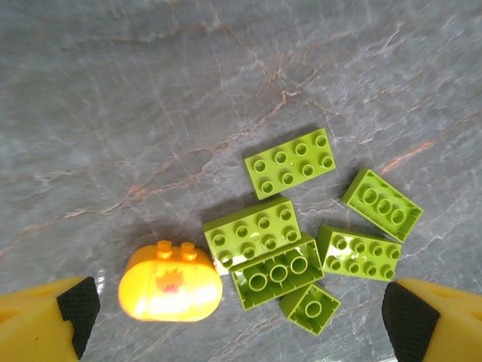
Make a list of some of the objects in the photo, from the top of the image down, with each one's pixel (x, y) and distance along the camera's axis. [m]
green toy brick: [278, 169], 0.210 m
green toy brick: [368, 194], 0.231 m
green toy brick: [241, 236], 0.198 m
green toy brick: [349, 253], 0.221 m
green toy brick: [278, 273], 0.214 m
green toy brick: [311, 308], 0.224 m

